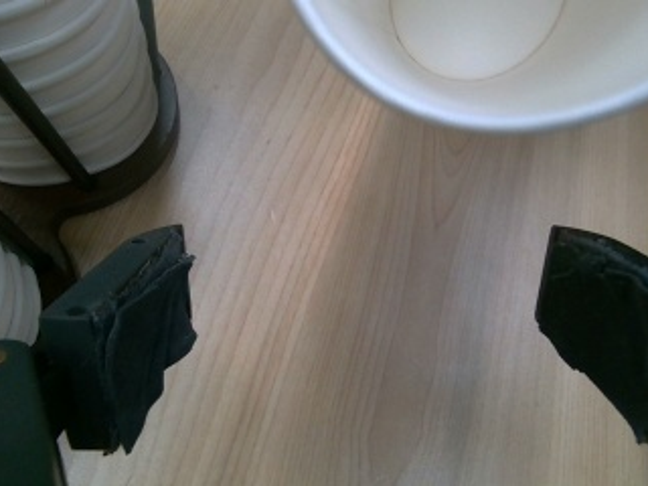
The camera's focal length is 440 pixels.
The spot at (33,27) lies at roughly 0.115 meters from the camera.
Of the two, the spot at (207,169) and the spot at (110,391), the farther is the spot at (207,169).
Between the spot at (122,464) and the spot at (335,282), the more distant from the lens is the spot at (335,282).
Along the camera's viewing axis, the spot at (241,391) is 0.177 meters out.
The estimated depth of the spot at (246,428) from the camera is 0.173 meters.
